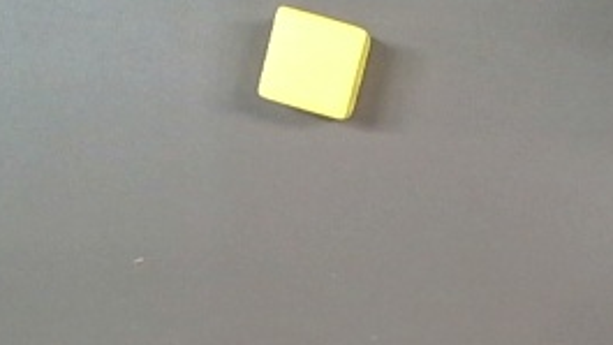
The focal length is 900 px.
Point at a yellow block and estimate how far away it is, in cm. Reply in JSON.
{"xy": [315, 56], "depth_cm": 48.0}
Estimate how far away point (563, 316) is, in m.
0.550
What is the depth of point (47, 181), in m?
0.545
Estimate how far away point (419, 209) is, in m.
0.541
